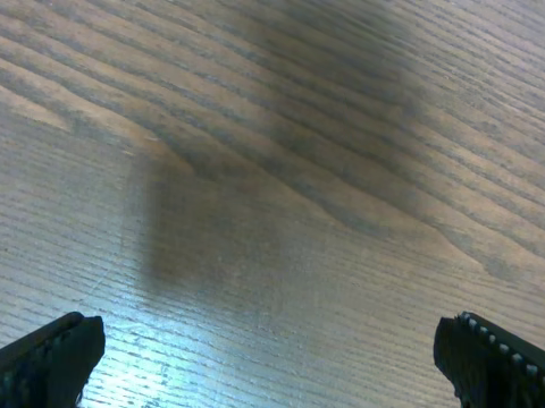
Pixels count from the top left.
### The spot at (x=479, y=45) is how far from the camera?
Estimated at 0.209 metres.

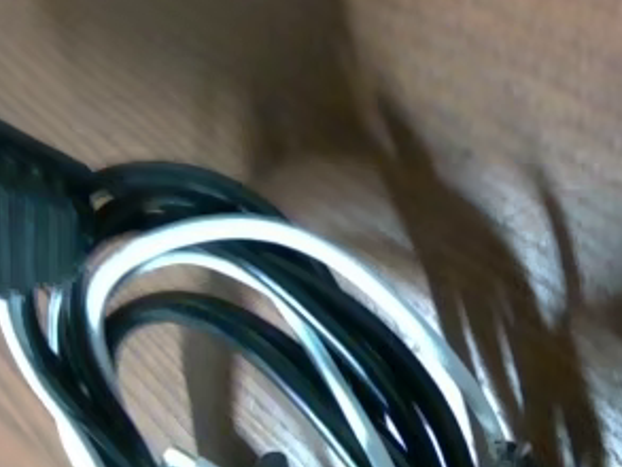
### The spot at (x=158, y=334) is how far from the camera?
Estimated at 0.179 metres.

